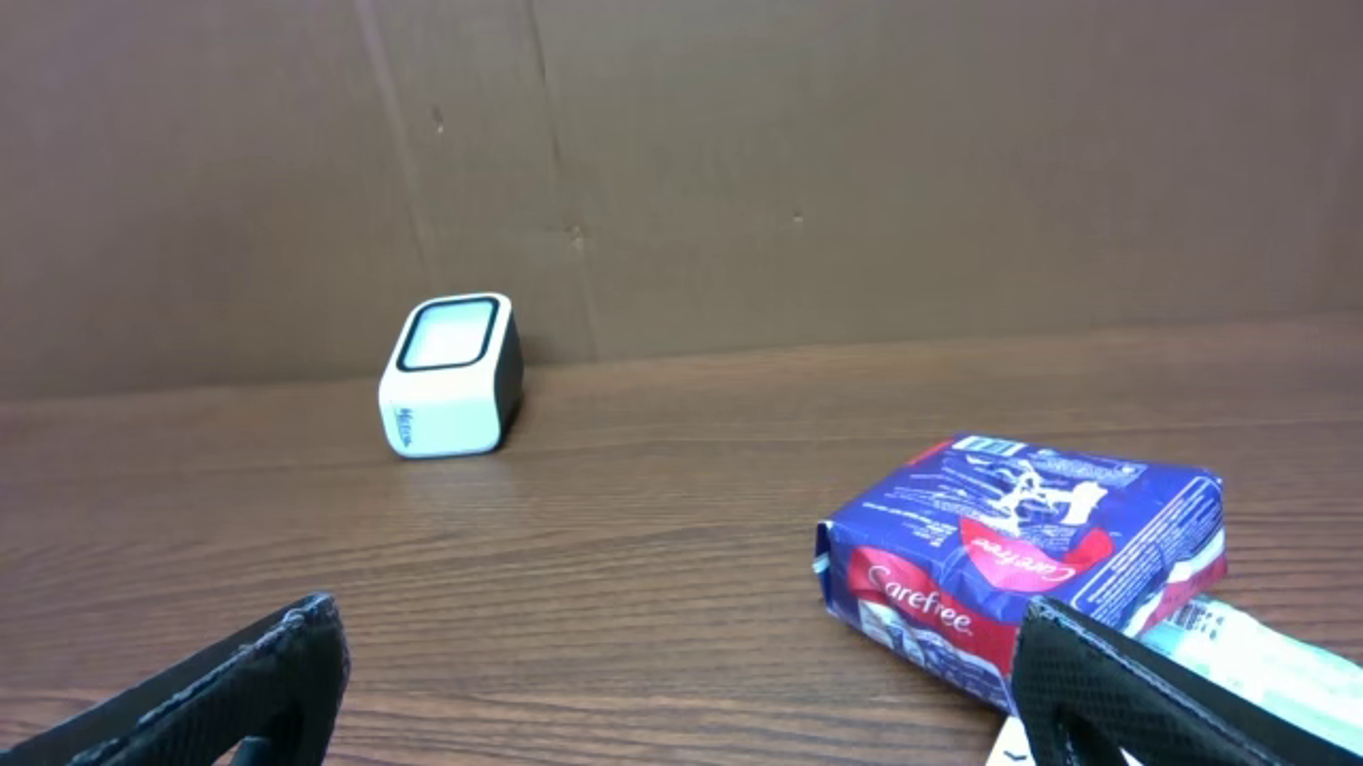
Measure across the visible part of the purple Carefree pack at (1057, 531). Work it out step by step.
True size ≈ 14.3 cm
Edges: (869, 637), (1171, 467)
Size in the image = √((1171 − 869)² + (637 − 467)²) = 347 px
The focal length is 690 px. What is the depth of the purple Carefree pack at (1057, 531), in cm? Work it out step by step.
Depth = focal length × true size / size in the image = 690 × 14.3 / 347 = 28.4 cm
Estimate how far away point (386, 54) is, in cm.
57.4
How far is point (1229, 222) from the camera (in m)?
0.55
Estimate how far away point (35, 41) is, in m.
0.61
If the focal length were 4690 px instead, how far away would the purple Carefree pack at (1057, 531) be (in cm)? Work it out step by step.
Depth = focal length × true size / size in the image = 4690 × 14.3 / 347 = 193.3 cm
